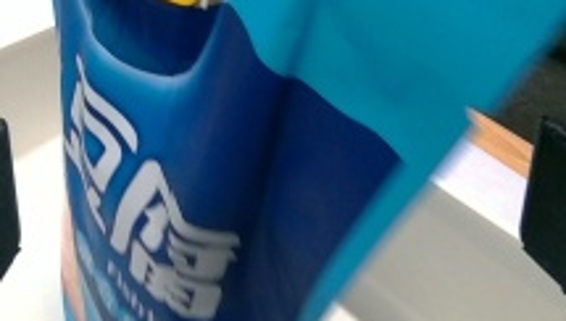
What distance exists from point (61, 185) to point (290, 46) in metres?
0.257

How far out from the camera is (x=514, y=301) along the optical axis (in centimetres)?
27.0

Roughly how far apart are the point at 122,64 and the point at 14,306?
185mm

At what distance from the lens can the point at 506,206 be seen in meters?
0.381

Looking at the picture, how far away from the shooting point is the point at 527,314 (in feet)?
0.886

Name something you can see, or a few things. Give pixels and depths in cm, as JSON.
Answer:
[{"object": "blue snack pouch", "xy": [214, 111], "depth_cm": 11.7}]

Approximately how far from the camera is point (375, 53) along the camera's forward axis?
3.48 inches

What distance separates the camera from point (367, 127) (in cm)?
9.4

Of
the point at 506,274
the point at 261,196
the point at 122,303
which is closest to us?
the point at 261,196

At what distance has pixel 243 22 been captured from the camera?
0.342ft

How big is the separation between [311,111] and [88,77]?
74mm

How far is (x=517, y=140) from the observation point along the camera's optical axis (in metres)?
0.424

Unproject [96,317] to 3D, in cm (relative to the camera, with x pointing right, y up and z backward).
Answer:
(-6.3, -5.2, -19.1)

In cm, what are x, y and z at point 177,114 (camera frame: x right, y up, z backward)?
(-2.4, 1.0, -12.7)

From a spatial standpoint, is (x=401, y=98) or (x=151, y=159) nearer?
(x=401, y=98)

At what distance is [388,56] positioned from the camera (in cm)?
8.7

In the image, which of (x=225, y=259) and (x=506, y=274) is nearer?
(x=225, y=259)

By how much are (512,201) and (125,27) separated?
315 millimetres
